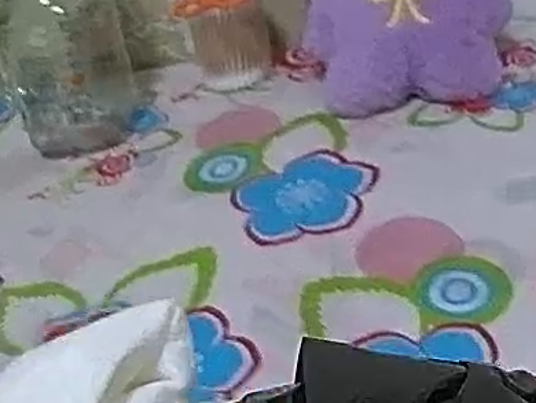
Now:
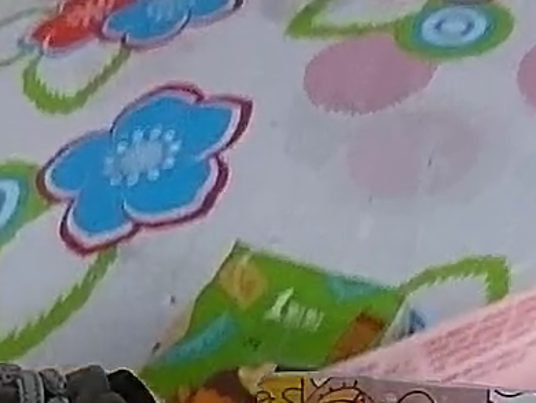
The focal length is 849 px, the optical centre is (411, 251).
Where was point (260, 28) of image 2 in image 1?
out of view
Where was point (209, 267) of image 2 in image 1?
out of view
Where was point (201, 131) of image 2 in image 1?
out of view
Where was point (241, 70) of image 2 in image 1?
out of view
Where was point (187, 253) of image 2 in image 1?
out of view
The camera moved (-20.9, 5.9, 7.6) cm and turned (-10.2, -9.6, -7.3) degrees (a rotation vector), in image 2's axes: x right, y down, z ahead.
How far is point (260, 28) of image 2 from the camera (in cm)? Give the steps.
In image 1: out of view, so can't triangulate
Estimated depth ≈ 36.6 cm
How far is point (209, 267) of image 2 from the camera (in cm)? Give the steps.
In image 1: out of view, so can't triangulate
Estimated depth ≈ 26.3 cm
